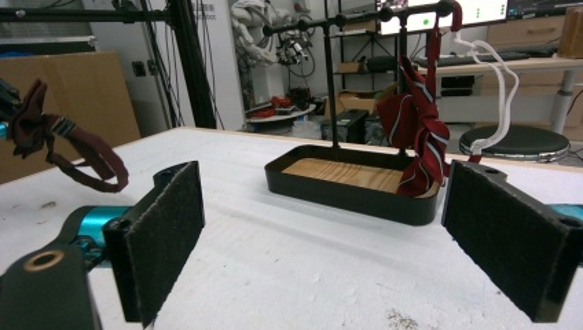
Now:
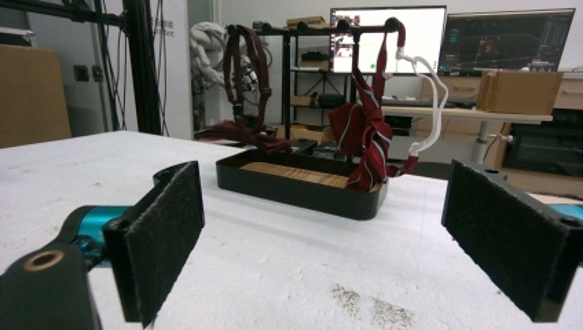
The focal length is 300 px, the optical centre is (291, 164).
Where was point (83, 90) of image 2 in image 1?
[142, 84]
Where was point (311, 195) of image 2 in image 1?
[362, 200]
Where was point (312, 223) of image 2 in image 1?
[365, 231]
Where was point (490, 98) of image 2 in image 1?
[577, 41]
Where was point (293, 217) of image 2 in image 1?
[345, 225]
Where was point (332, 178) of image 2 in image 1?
[384, 173]
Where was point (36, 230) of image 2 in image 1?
hidden
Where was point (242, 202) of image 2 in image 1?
[293, 208]
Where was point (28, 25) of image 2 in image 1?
[90, 31]
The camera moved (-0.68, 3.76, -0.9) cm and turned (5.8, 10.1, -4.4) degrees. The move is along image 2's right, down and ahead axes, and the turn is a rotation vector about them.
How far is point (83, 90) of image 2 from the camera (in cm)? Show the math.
Same point in image 1: (142, 84)
Lens distortion: small
Corrected for the turn = (142, 84) rotated by (-5.8, -10.1, 4.4) degrees = (80, 95)
Disparity in y = 95 - 90 = 5 px, too small to triangulate
Depth: about 204.8 cm
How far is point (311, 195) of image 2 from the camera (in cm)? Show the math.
Same point in image 1: (362, 200)
Lens distortion: small
Corrected for the turn = (362, 200) rotated by (-5.8, -10.1, 4.4) degrees = (305, 233)
Disparity in y = 233 - 195 = 38 px
Pixels from centre = 233 - 164 = 69 px
Depth = (focal length * move down - pixels from centre * move ahead) / disparity = (300 * 3.76 - 69 * (-0.9)) / 38 = (1128 - (-62.1)) / 38 = 1190.1 / 38 = 31.3 cm
